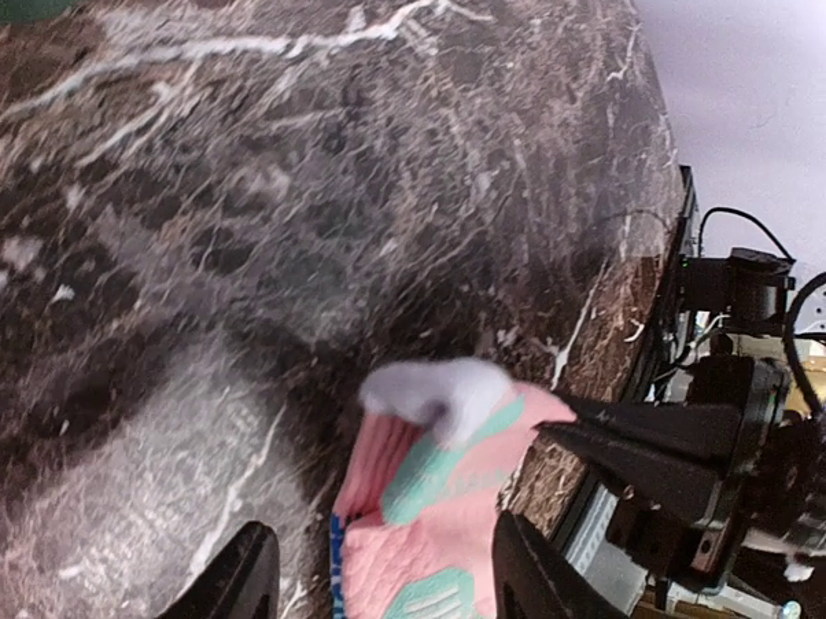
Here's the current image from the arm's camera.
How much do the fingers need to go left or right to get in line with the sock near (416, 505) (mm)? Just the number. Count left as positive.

-10

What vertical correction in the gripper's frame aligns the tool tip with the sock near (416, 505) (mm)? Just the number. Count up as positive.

-26

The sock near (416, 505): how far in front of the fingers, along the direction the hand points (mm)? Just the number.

32

